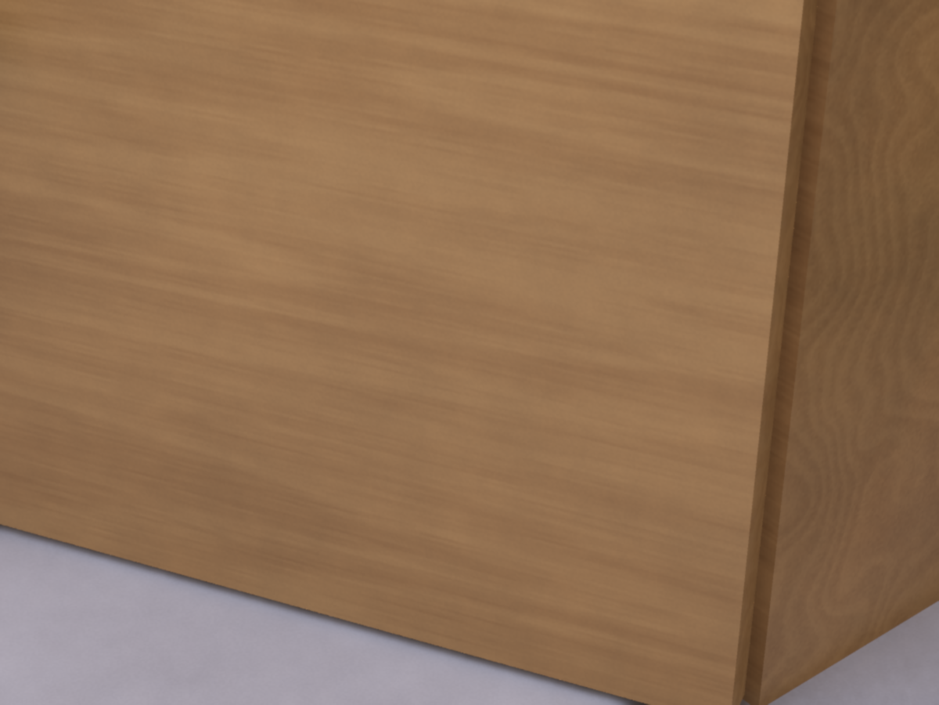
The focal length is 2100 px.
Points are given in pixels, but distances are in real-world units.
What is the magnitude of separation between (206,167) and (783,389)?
15.6 cm

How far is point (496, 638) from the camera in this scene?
0.57 metres

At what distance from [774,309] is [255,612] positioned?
0.19 meters

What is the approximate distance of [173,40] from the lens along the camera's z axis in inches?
20.39

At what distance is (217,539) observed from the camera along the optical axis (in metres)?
0.59

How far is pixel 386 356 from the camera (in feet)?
1.77

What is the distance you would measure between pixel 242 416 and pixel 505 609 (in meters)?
0.09

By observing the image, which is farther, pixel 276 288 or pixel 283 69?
pixel 276 288

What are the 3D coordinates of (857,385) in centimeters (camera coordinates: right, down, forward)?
(9.8, 0.8, 53.0)

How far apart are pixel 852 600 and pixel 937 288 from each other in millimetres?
93

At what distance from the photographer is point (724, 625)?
53.9 cm

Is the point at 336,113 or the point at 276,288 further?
the point at 276,288

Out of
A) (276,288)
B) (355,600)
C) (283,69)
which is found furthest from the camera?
(355,600)

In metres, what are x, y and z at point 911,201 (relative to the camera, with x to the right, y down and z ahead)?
(0.108, -0.037, 0.512)

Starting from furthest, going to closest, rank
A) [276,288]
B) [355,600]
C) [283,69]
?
[355,600], [276,288], [283,69]

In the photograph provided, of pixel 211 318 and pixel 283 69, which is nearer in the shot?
pixel 283 69

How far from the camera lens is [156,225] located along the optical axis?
0.55 meters

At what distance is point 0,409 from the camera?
604 mm

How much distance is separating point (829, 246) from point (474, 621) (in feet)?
0.49

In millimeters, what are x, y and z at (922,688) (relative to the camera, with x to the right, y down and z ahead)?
(124, 92, 574)

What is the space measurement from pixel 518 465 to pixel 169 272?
0.11 meters

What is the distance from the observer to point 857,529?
22.04 inches

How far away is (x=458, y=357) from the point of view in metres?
0.53
